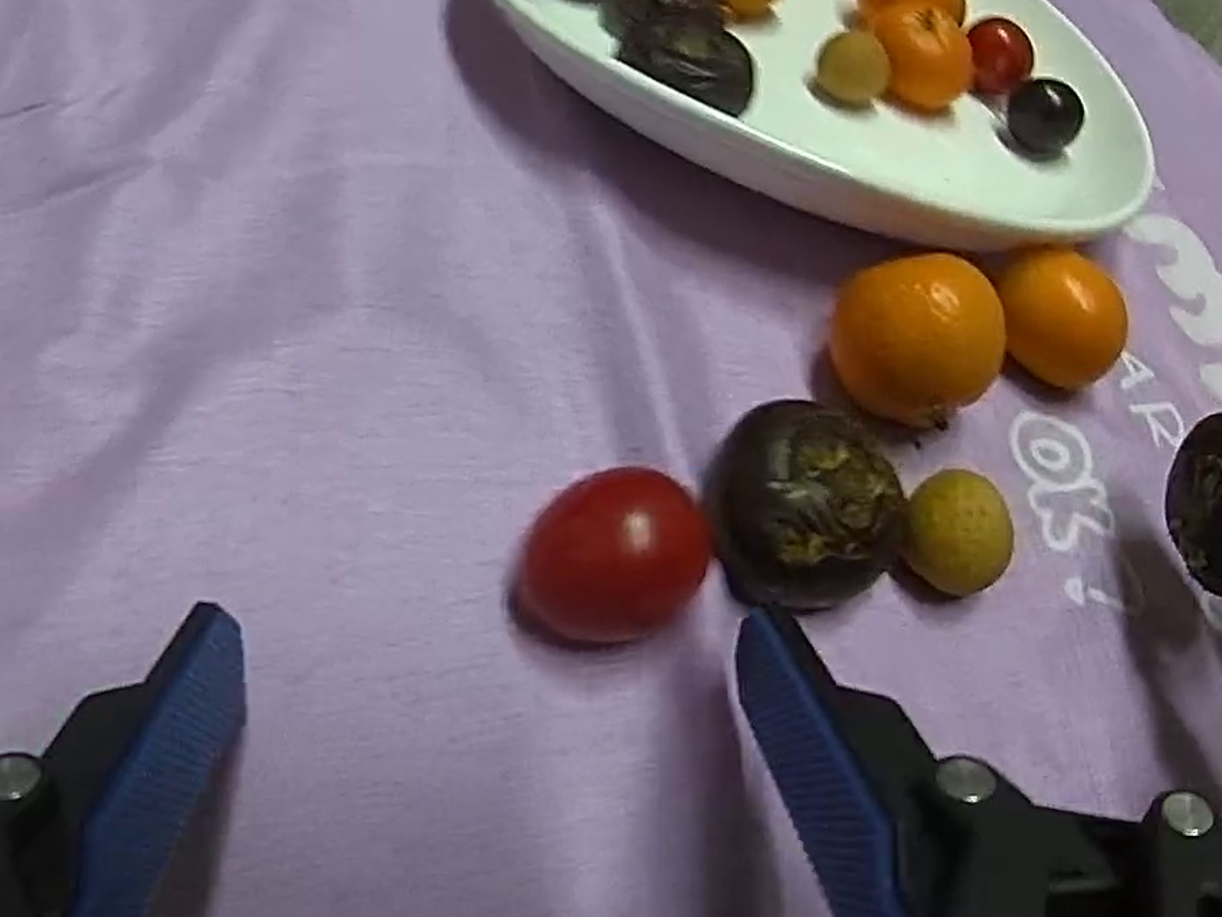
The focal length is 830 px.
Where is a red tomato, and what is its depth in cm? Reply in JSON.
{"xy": [614, 551], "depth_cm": 12.8}
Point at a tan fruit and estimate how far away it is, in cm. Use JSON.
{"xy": [958, 530], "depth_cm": 14.2}
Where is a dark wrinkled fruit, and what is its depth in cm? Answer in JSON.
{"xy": [814, 504], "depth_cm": 13.8}
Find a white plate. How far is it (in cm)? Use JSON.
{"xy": [896, 184], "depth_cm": 16.8}
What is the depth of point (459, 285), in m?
0.185
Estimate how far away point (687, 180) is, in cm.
21.7
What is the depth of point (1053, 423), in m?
0.180
